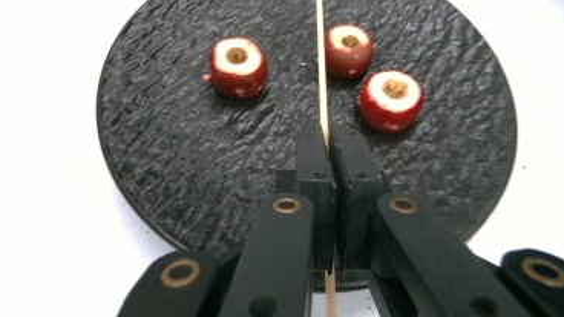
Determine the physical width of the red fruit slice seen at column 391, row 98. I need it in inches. ~1.1 in
